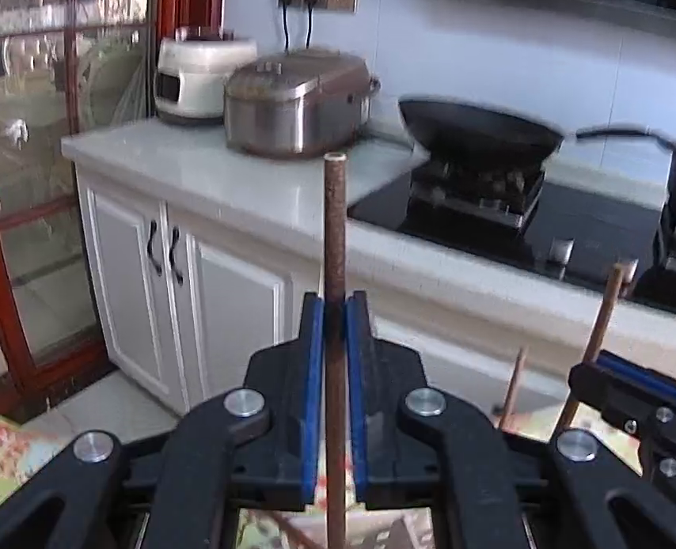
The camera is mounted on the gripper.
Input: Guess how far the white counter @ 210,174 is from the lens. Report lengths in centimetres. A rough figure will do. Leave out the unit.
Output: 92
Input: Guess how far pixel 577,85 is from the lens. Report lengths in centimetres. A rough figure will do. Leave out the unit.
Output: 94
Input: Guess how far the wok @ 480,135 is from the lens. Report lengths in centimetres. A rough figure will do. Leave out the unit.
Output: 71
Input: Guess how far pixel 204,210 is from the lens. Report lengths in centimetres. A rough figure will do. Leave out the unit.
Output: 84
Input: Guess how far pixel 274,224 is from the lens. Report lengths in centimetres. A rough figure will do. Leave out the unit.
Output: 76
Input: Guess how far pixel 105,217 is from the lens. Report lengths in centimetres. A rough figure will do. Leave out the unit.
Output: 108
